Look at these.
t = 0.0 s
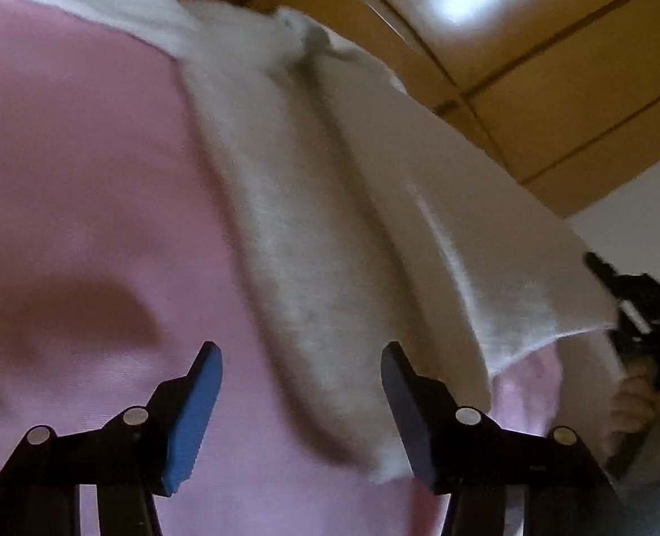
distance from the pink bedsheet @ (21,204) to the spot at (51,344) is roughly 5.5 cm
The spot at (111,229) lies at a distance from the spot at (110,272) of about 1.8 cm.
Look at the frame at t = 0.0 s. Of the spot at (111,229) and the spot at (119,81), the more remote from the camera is the spot at (119,81).
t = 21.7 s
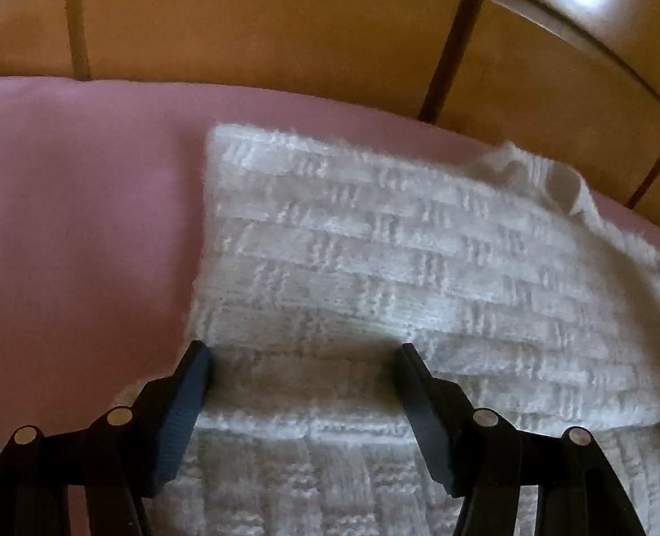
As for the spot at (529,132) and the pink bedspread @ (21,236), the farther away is the spot at (529,132).
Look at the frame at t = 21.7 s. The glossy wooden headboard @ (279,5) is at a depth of 24.3 cm.
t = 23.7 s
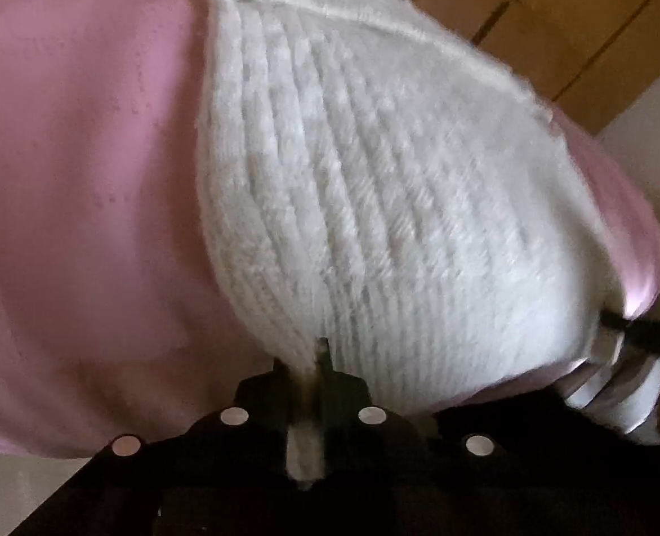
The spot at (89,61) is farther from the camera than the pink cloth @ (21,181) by 3.7 cm.
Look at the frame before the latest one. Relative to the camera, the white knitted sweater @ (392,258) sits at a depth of 15.0 cm.
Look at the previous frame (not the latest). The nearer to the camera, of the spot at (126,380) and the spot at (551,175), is the spot at (126,380).
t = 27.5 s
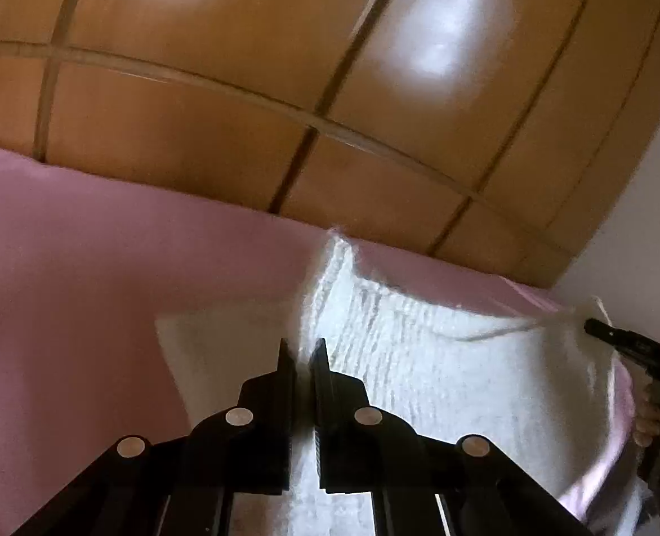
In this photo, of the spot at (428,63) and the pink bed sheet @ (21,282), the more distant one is the spot at (428,63).
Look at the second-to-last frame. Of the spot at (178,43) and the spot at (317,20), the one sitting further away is the spot at (317,20).
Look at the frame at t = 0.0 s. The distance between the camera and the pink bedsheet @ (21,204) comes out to 8.9 cm.
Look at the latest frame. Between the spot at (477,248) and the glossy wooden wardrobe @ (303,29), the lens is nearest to the glossy wooden wardrobe @ (303,29).
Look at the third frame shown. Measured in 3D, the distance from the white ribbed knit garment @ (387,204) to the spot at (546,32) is 85.4 cm.
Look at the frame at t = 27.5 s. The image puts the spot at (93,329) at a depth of 22.7 cm.
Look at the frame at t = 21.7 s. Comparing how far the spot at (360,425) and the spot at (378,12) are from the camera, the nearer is the spot at (360,425).
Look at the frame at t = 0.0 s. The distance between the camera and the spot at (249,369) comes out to 13.5 cm.
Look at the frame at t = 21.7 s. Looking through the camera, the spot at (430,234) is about 16.3 cm away.
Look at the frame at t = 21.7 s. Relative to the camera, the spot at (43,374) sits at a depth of 10.3 cm.
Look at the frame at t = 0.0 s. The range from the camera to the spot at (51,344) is 8.4 cm.
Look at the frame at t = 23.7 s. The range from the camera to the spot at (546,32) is 58.3 cm.
